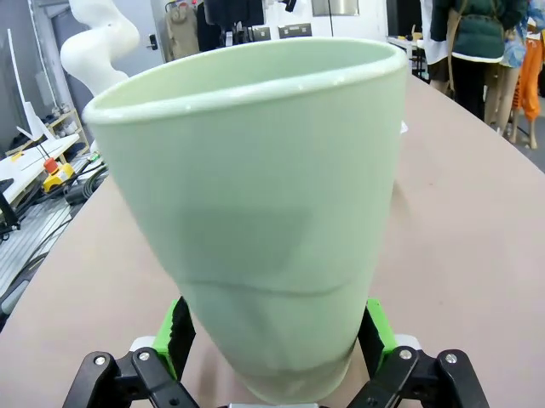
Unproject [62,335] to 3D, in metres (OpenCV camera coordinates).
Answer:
(-0.170, 0.097, 0.194)

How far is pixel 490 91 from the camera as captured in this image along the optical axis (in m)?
1.58

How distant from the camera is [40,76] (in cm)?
242.5

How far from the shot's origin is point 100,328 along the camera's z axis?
0.20m

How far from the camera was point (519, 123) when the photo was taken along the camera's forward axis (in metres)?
2.19

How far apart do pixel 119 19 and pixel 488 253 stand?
0.90 metres

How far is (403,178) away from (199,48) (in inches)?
148.21

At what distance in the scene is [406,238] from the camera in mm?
235

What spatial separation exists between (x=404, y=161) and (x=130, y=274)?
0.31m

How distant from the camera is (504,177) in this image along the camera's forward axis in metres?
0.28

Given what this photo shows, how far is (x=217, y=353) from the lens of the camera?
17.8 cm

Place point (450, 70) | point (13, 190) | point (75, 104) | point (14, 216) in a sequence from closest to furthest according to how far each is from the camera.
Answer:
point (14, 216) → point (13, 190) → point (450, 70) → point (75, 104)

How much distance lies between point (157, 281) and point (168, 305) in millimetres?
29

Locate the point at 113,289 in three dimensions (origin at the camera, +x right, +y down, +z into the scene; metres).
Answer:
(-0.135, 0.063, 0.231)

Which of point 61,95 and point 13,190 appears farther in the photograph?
point 61,95

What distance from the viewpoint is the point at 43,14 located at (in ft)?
8.24

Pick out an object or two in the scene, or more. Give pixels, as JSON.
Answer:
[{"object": "mint cup", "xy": [255, 212]}]

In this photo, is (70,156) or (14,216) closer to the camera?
(14,216)
